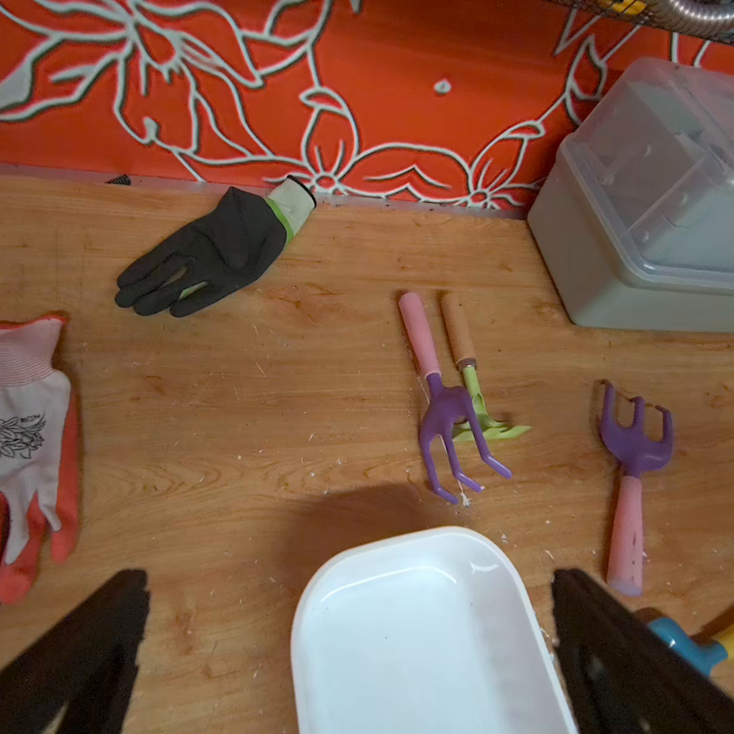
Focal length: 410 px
For someone facing the lens head-on, which arm, left or right, would have to reach across their body to touch the black glove @ column 225, row 248?
Answer:
left
Which gripper side, right or left, should face away from the black glove @ column 225, row 248 for a sideways push, as the camera sees it?
Answer:
right
